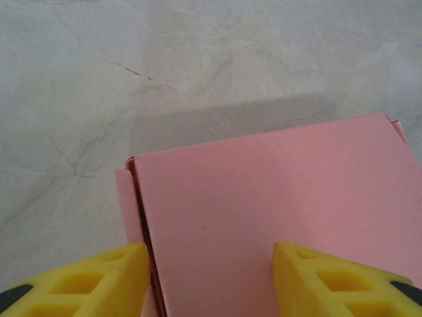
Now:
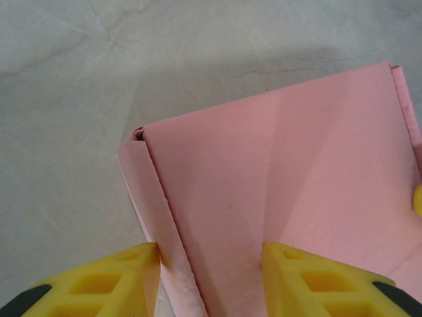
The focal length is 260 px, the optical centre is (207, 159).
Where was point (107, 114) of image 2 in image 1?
[82, 244]
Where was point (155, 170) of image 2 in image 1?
moved
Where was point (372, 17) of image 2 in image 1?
[338, 62]
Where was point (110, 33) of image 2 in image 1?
[76, 167]
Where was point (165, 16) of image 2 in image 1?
[125, 135]
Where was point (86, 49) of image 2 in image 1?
[56, 190]
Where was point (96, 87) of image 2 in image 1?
[69, 222]
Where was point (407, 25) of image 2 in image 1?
[379, 57]
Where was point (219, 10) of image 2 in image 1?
[176, 111]
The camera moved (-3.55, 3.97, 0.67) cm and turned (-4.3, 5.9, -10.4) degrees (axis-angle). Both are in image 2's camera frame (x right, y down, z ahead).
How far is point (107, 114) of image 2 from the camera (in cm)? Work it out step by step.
Same point in image 1: (82, 244)
Lens distortion: small
Without the rotation = (82, 244) rotated by (4.3, -5.9, 10.4) degrees = (38, 200)
Parallax in y = 200 - 114 = 86 px
Pixels from centre = 200 - 159 = 41 px
Depth = (focal length · move down - pixels from centre · move ahead) / parallax = (260 · 3.97 - 41 · 0.67) / 86 = (1032.2 - 27.47) / 86 = 1004.73 / 86 = 11.7 cm
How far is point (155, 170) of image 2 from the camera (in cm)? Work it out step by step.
Same point in image 1: it moved, so can't triangulate
Depth by eye ≈ 8.0 cm
